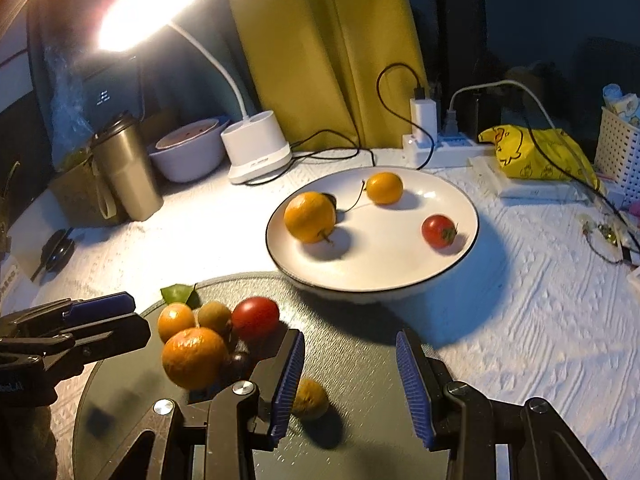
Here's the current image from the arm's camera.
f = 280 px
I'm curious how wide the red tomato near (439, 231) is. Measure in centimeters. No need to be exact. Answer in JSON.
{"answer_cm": 3}

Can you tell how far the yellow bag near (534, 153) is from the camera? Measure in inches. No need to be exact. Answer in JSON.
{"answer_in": 9}

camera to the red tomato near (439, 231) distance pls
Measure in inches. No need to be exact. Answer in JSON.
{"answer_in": 8}

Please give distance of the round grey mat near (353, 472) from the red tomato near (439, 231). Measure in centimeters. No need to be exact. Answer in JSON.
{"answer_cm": 17}

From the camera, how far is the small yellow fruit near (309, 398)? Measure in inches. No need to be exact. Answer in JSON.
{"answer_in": 5}

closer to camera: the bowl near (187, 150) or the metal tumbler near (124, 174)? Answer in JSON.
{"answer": "metal tumbler"}

